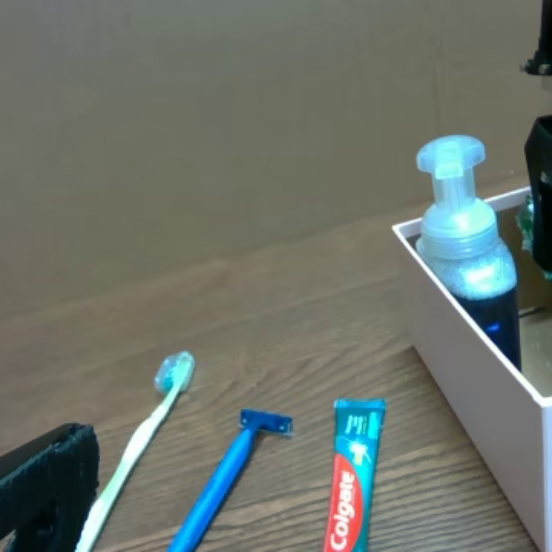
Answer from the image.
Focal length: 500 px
Someone sharing the camera's viewpoint is told to glance toward the bottle near [462, 250]. With 12 o'clock straight ahead, should they glance nearer 9 o'clock or 3 o'clock?
[A] 9 o'clock
[B] 3 o'clock
Answer: [B] 3 o'clock
From the camera's view, which way would the bottle near [462, 250] have to be slid to move it away from the gripper, right or left?
[A] left
[B] right
Answer: [B] right
To centre the teal toothpaste tube in the photo, should the camera be panned right or left?
[A] right
[B] left
Answer: [A] right
Relative to the teal toothpaste tube, is steering to the left a move away from or toward it?
[A] away from
[B] toward
Answer: [A] away from
Reading the image from its top edge downward, does the teal toothpaste tube come after the bottle near [462, 250]?
[A] no
[B] yes
Answer: [B] yes
